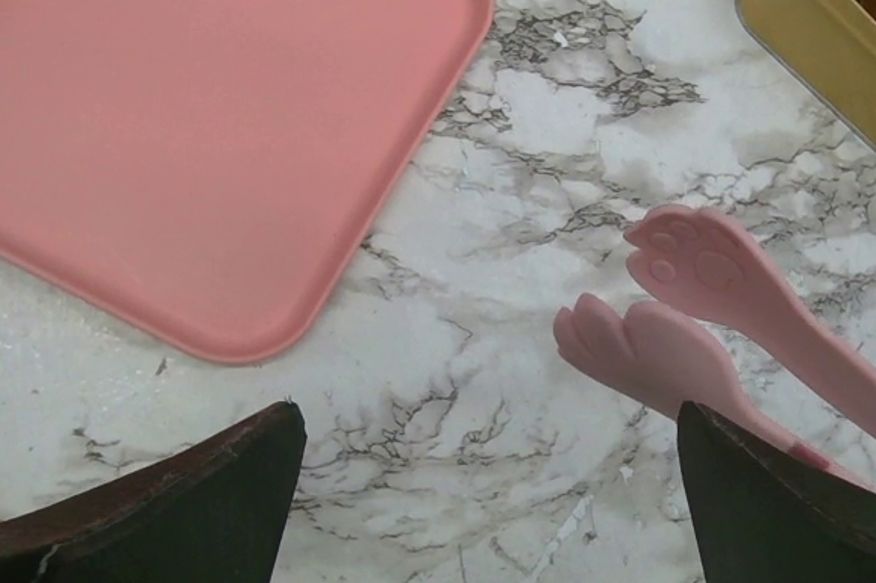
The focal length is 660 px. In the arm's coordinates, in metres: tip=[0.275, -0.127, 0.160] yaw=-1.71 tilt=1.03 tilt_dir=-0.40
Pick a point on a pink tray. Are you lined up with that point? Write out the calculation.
Pink tray: pixel (150, 120)
Going straight down, the gripper lands at: (365, 412)
Gap right in the picture ≈ -0.088 m
Gap up in the picture ≈ 0.114 m
Picture right, in the arm's axes = (cos(yaw), sin(yaw)) = (cos(-1.71), sin(-1.71)) = (-0.139, -0.990)
Picture up, in the arm's axes = (-sin(yaw), cos(yaw)) = (0.990, -0.139)
Move = gap right × picture right + gap up × picture up = -0.088 × (-0.139, -0.990) + 0.114 × (0.990, -0.139) = (0.125, 0.071) m
Target = tip + move = (0.275, -0.127) + (0.125, 0.071) = (0.400, -0.056) m
Length of the move = √(0.125² + 0.071²) = 0.144 m
Lined up (within 0.02 m)? 0.144 ≥ 0.02, so no
